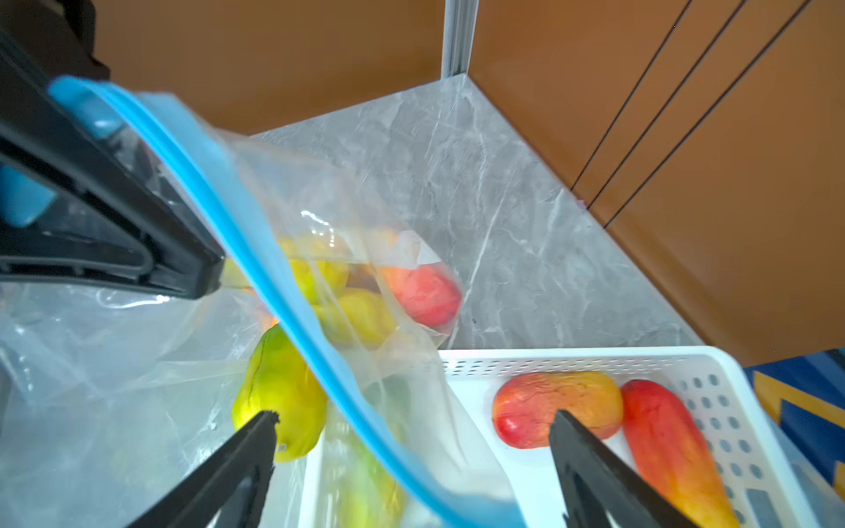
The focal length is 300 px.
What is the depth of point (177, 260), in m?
0.081
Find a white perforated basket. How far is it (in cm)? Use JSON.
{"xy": [699, 372], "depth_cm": 25.7}
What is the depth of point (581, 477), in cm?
7.9
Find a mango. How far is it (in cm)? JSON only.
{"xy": [532, 397], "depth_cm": 26.3}
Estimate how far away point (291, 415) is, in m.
0.154
